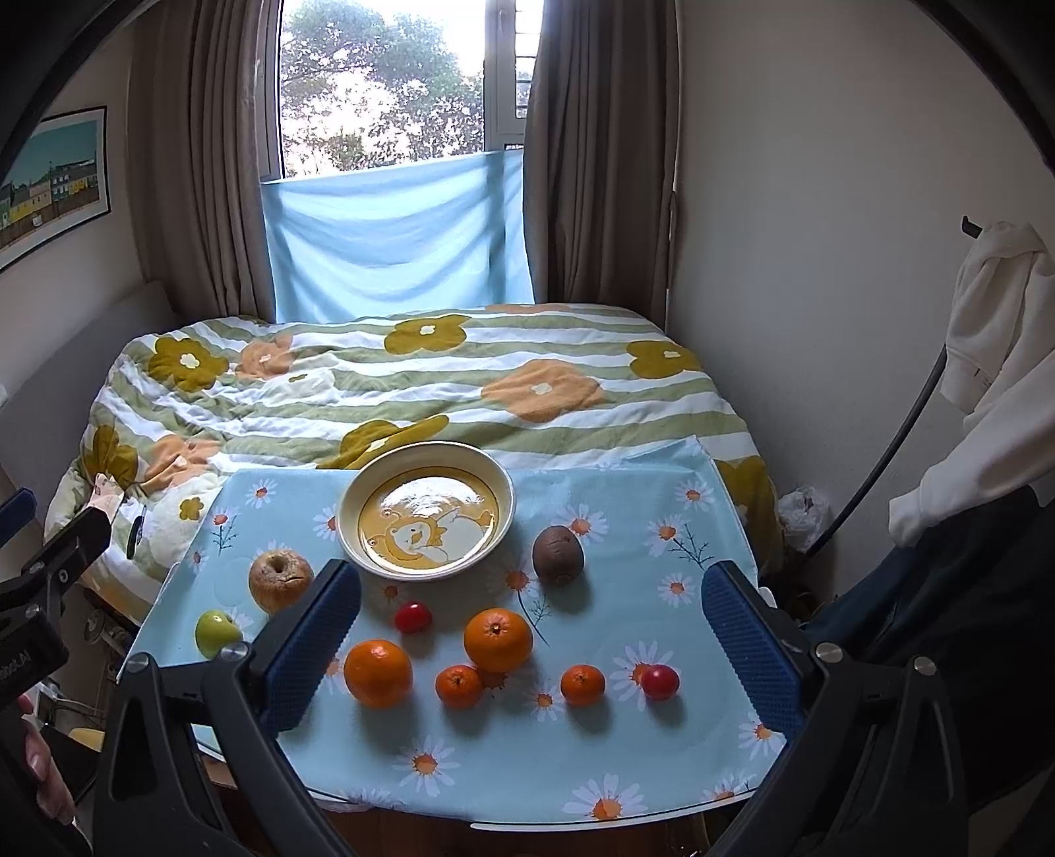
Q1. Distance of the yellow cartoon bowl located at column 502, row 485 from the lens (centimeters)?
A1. 45.7 cm

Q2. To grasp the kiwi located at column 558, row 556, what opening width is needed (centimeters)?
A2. 5.2 cm

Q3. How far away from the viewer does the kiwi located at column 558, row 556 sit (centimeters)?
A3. 37.4 cm

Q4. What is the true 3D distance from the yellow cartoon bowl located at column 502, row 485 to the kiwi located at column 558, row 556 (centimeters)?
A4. 11.8 cm

